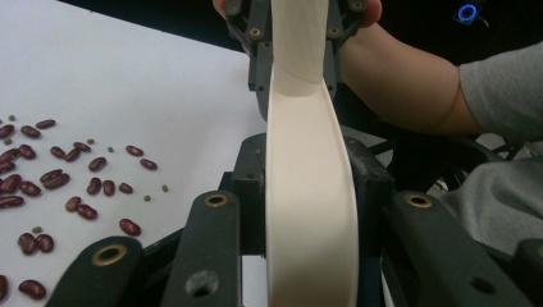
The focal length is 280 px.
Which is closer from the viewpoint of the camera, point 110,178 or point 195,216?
point 195,216

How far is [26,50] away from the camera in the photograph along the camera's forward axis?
0.337 metres

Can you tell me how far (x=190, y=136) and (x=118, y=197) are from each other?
0.102 meters

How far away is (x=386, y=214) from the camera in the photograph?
3.01 inches

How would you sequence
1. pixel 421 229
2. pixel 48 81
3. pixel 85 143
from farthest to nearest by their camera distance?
pixel 48 81, pixel 85 143, pixel 421 229

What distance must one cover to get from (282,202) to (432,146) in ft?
1.335

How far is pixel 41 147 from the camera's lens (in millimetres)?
235

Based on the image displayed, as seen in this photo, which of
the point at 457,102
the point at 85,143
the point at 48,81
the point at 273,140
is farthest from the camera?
the point at 457,102

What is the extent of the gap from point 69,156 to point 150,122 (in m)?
0.086

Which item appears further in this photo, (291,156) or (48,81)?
(48,81)

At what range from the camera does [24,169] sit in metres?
0.215

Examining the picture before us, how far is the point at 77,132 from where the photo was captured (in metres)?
0.259

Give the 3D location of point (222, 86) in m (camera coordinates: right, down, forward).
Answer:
(-0.072, -0.098, 0.403)

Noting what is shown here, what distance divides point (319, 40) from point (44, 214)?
0.218m

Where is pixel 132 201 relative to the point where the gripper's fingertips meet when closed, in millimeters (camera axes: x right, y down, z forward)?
(-120, 36, 108)

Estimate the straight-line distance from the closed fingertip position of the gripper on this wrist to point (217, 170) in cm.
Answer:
17.3

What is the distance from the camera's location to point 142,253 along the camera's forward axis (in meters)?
0.061

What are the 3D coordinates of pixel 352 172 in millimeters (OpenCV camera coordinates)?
(25, 6, 85)

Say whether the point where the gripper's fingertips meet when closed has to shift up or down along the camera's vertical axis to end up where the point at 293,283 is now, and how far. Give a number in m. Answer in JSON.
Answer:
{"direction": "down", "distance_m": 0.031}

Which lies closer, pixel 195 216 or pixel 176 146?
pixel 195 216

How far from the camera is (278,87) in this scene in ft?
0.328

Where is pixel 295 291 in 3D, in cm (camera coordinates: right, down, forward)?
(0.6, 3.5, 7.0)

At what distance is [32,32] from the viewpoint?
14.72 inches

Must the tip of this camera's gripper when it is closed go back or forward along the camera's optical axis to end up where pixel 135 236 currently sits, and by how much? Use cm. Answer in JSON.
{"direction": "forward", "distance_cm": 8.8}

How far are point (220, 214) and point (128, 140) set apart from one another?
0.785ft

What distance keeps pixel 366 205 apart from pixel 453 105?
33.4 cm

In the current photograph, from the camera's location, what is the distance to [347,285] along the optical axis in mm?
70
